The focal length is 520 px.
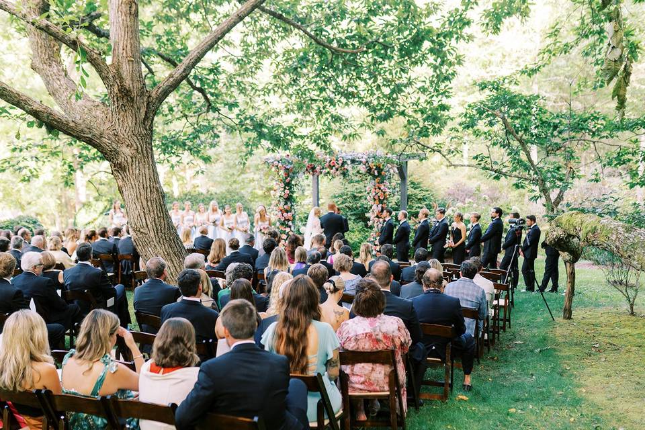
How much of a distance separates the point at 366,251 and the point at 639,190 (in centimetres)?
2350

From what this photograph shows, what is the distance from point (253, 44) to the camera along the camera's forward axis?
37.6 ft

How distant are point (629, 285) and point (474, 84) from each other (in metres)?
4.76

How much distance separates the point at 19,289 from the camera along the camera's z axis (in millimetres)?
5566

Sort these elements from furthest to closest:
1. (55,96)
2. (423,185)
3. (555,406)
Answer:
1. (423,185)
2. (55,96)
3. (555,406)

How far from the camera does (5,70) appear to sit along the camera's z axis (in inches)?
884

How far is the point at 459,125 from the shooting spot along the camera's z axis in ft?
34.7

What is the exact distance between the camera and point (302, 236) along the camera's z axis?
18.0m

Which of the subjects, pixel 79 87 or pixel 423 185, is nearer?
pixel 79 87

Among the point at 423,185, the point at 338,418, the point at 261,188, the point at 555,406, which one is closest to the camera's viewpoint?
the point at 338,418

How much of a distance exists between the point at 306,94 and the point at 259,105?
2085mm

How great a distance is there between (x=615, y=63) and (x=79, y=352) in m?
4.10

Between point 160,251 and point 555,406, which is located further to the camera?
point 160,251

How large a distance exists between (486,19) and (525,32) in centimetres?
2245

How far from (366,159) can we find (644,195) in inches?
675

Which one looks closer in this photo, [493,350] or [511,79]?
[493,350]

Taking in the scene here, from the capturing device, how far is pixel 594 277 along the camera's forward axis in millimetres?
14570

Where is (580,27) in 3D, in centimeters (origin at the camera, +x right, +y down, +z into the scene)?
(445, -324, 905)

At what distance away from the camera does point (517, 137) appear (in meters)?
9.80

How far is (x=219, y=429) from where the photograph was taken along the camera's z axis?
9.52 feet

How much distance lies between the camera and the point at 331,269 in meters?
8.50

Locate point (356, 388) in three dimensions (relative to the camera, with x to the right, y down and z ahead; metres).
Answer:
(0.30, 1.53, 4.63)

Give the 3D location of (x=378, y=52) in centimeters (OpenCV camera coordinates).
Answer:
(100, -290, 935)
